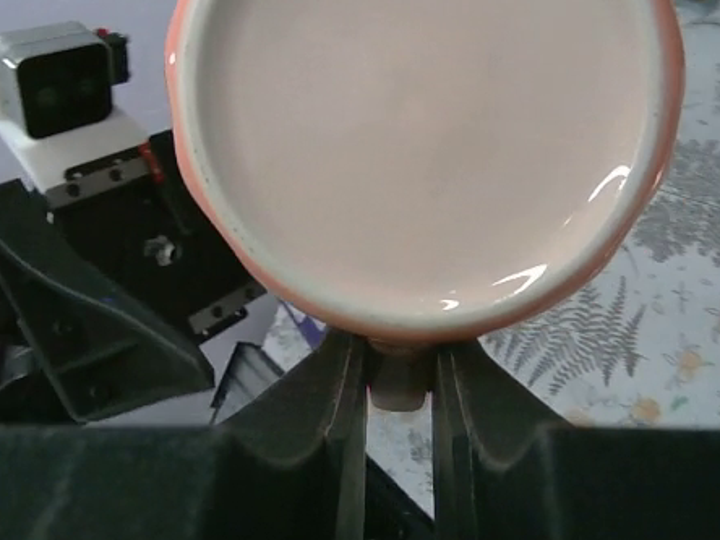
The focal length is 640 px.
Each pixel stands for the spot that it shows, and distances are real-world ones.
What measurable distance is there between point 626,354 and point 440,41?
38.6cm

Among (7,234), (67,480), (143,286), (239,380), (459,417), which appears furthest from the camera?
(239,380)

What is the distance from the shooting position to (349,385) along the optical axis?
9.5 cm

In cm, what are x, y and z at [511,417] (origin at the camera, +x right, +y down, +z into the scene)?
(1.9, 1.9, 8.0)

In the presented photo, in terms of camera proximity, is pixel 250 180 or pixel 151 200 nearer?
pixel 250 180

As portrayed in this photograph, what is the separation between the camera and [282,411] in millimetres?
85

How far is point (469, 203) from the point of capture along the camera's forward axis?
92mm

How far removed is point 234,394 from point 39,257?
2.070 ft

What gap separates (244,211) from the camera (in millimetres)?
95

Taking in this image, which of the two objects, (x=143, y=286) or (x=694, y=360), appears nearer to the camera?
(x=143, y=286)

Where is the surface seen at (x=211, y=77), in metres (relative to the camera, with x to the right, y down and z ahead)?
(-0.021, -0.027, 0.089)

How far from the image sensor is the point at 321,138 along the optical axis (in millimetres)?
90

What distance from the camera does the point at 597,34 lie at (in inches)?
3.27

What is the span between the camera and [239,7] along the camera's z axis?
8.5cm

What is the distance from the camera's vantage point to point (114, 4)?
68.9cm

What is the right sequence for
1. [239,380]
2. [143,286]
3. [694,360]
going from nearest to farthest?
[143,286]
[694,360]
[239,380]

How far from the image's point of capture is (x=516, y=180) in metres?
0.09

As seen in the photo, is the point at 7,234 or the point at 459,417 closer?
the point at 459,417

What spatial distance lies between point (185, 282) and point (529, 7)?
0.25 metres

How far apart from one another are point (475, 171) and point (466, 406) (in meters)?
0.03

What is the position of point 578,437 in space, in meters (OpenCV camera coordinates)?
(0.012, 0.009, 0.034)

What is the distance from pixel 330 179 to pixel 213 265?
231mm

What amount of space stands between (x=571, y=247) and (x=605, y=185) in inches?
0.41
